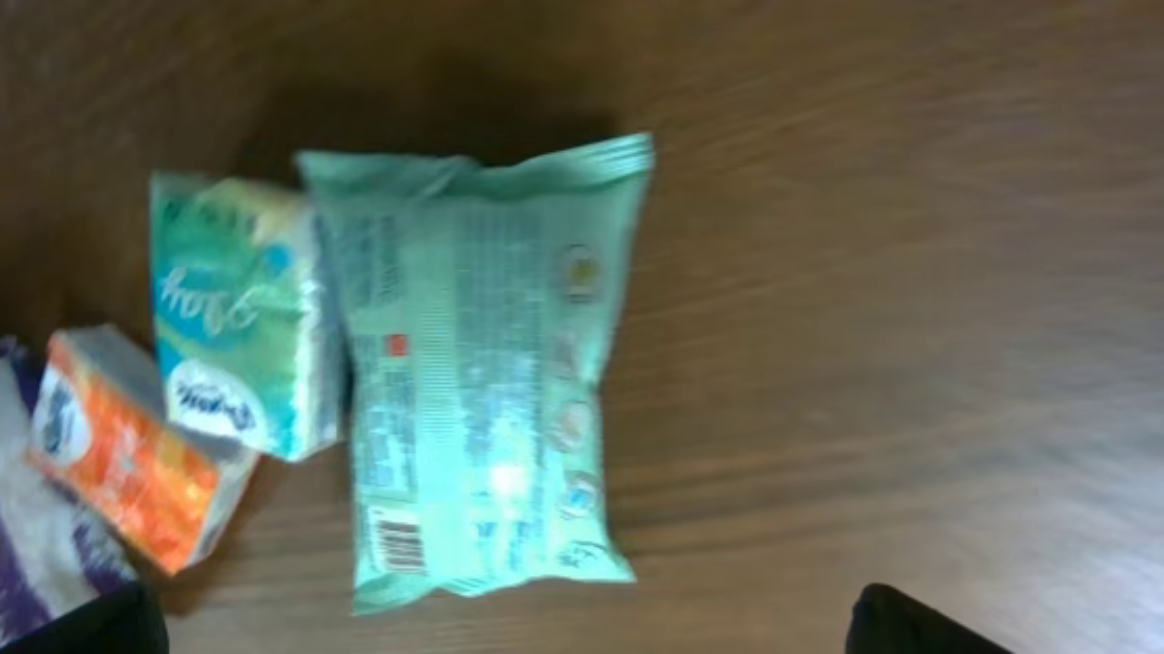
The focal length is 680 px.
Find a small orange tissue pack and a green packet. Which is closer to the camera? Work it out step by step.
Small orange tissue pack: at (157, 473), depth ≈ 21.3 cm
Green packet: at (477, 251), depth ≈ 15.3 cm
Compare the depths: 15.3 < 21.3
Closer to the camera: green packet
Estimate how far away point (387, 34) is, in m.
0.18
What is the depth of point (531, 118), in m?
0.17
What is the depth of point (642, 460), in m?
0.19
